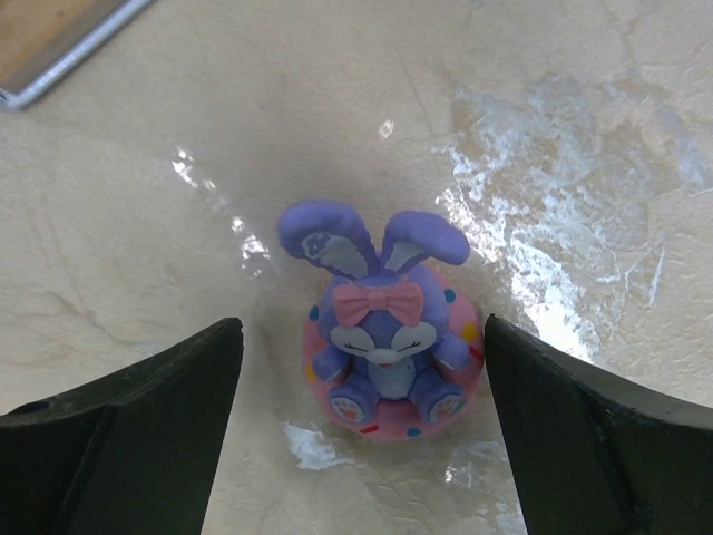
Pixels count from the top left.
(1) How far does the camera sit from the spot at pixel column 152, row 222?
Solution: 16.8 centimeters
(2) Camera-wise, the spot at pixel column 486, row 51 or the spot at pixel column 94, row 367, which is closer?
Solution: The spot at pixel column 486, row 51
(3) Determine whether the spot at pixel column 410, row 460 is located at a distance greater than 30 centimeters from the camera. (Y/N)
Solution: N
(4) How far from the spot at pixel column 410, row 460 is the spot at pixel column 633, row 343?
Solution: 9.1 centimeters
(5) I need to know if the spot at pixel column 565, row 379 is closer than 3.8 centimeters to the camera. (Y/N)
Solution: N
(6) Calculate the distance from the spot at pixel column 486, row 51 to the spot at pixel column 94, row 367.
Solution: 19.2 centimeters
